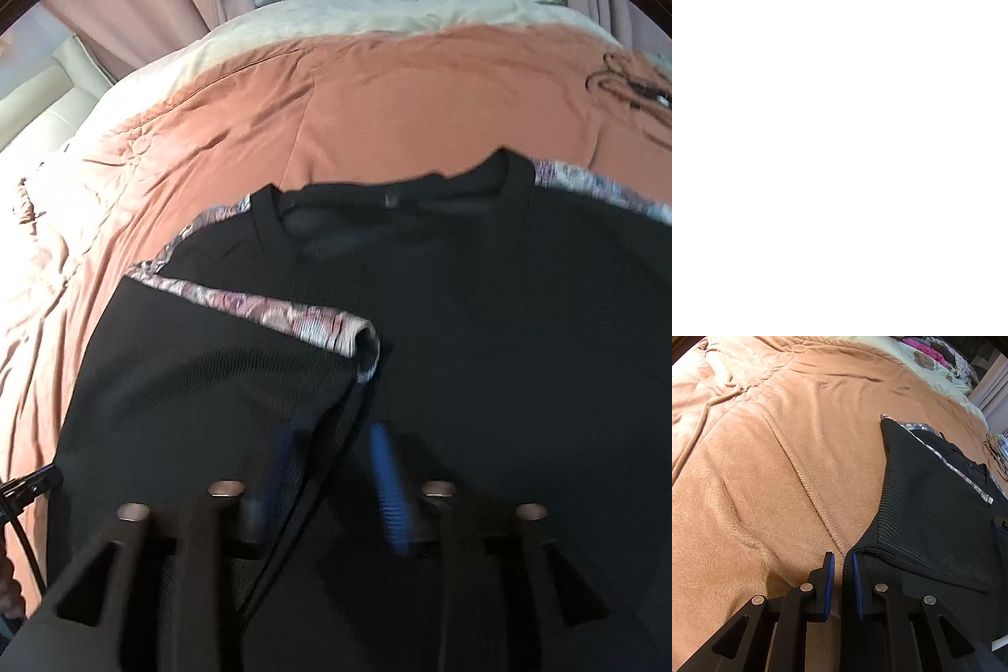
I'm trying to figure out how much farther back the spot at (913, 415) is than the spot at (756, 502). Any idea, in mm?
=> 165 millimeters
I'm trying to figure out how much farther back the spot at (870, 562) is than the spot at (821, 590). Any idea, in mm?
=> 44 millimeters
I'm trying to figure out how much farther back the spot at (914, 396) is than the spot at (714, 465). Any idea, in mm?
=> 232 millimeters
